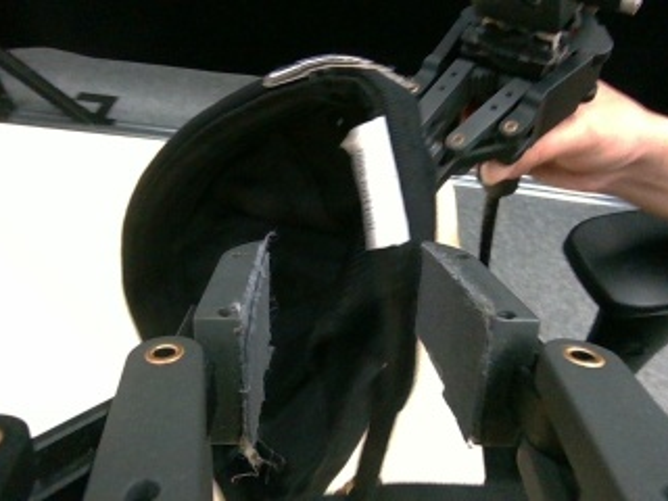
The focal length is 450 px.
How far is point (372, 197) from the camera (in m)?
0.139
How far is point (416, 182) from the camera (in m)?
0.140
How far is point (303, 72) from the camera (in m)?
0.148
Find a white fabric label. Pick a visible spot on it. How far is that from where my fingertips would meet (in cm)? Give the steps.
Where the fingertips would meet: pixel (343, 280), depth ≈ 11.4 cm
White fabric label: pixel (368, 140), depth ≈ 14.0 cm
Ahead = object depth - fingertip depth = 14.0 - 11.4 = 2.6 cm
Right of the fingertips ≈ 1.0 cm
Down from the fingertips ≈ -4.2 cm
Straight-line distance = √(ahead² + right² + down²) = √(2.6² + 1.0² + (-4.2)²) = 5.0 cm
